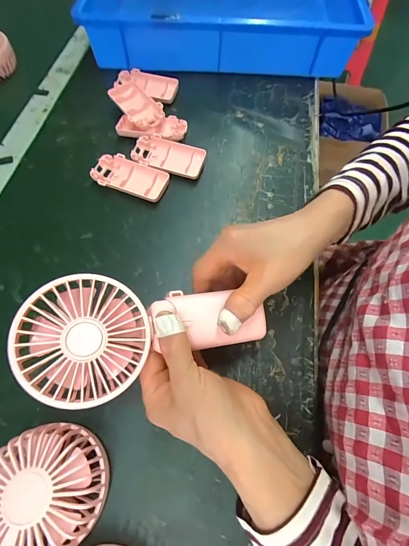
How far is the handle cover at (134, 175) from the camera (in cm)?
37.4
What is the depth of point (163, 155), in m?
0.38
